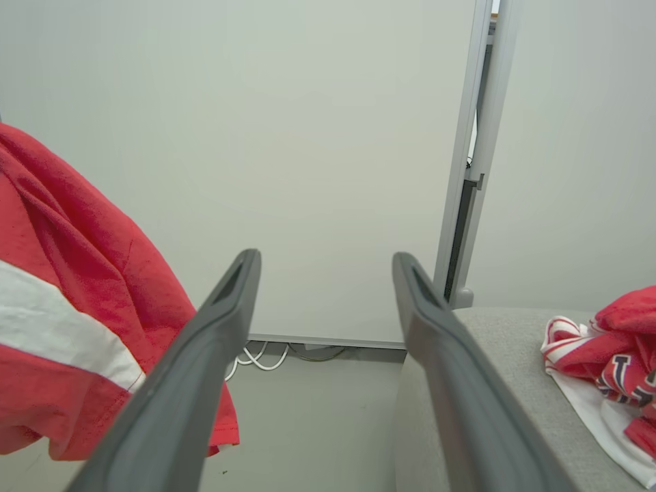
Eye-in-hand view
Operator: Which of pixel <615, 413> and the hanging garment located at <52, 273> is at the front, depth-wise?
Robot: hanging garment located at <52, 273>
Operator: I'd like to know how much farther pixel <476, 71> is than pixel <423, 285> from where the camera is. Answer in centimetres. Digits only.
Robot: 51.0
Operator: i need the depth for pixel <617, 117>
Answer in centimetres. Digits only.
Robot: 59.7
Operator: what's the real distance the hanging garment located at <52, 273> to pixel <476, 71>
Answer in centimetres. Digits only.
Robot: 68.1
